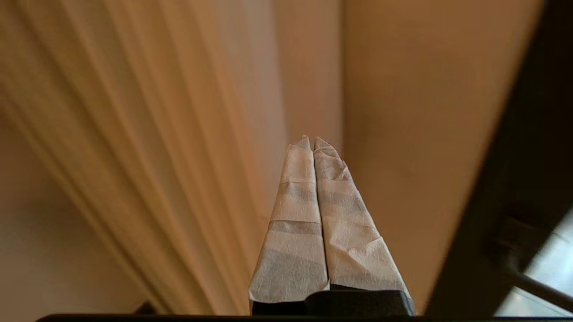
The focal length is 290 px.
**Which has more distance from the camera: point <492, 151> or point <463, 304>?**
Point <463, 304>

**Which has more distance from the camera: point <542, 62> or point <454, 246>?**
Point <454, 246>

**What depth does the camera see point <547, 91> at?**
12.1 in

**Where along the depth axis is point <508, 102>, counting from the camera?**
13.1 in

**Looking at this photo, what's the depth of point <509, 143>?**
13.8 in

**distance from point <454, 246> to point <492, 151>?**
7.3 in

